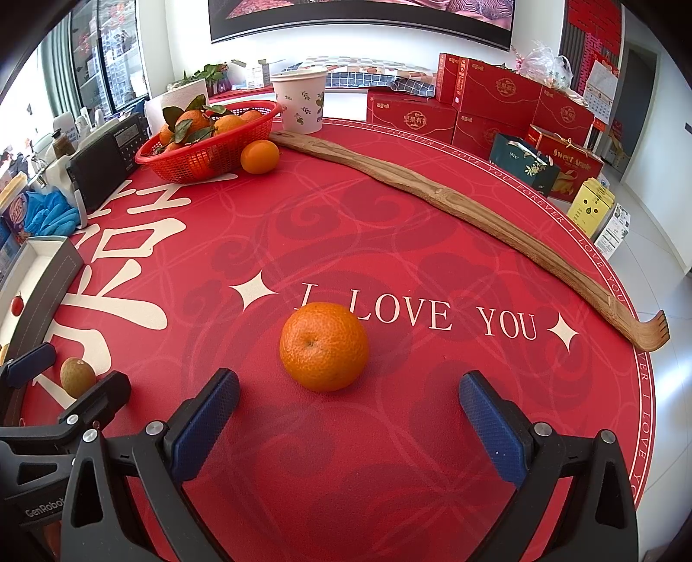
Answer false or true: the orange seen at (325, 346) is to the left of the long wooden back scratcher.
true
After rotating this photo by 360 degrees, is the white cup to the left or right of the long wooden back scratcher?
left
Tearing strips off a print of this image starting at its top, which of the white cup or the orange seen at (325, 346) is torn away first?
the white cup
